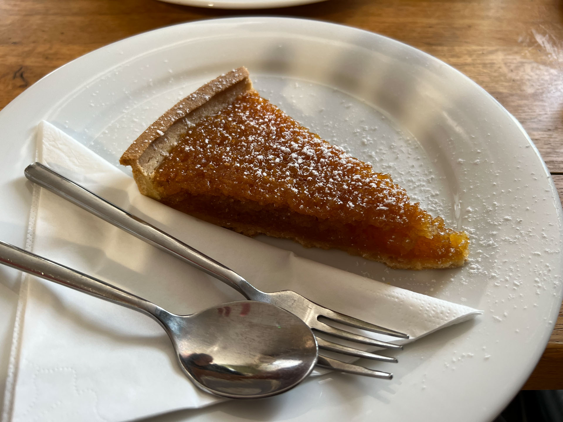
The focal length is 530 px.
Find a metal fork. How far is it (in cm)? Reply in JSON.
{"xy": [227, 275], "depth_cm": 19.8}
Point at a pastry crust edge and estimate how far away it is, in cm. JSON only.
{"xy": [179, 126], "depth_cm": 24.2}
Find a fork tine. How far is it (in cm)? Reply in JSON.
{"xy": [359, 324], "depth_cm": 18.8}
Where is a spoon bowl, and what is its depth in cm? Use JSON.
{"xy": [243, 349], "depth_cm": 18.1}
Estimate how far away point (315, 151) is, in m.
0.230
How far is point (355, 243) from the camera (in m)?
0.225
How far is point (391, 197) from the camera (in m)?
0.217
